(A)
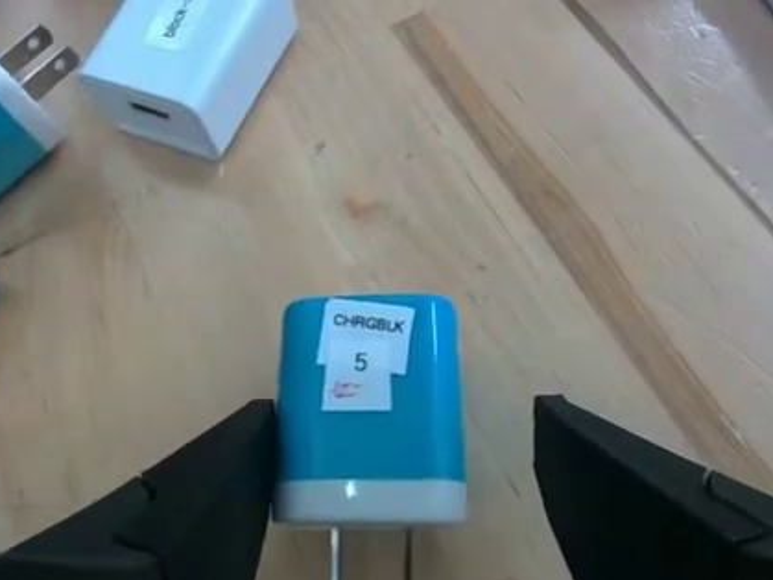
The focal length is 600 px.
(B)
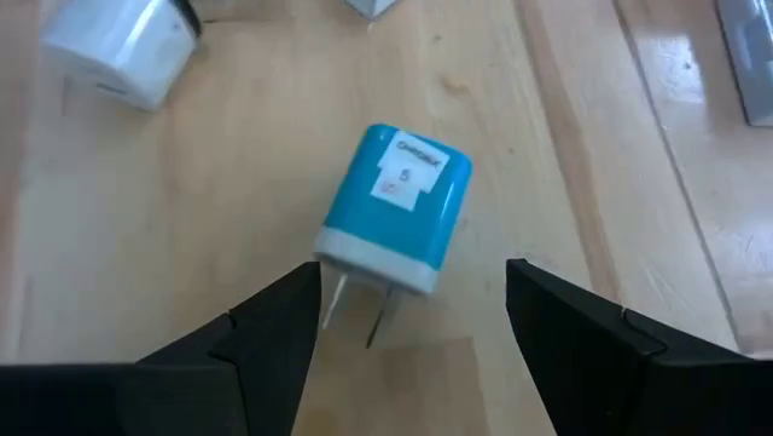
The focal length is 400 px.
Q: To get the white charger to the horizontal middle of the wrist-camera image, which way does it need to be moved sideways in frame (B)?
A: Right.
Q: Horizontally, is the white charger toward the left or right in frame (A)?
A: Left.
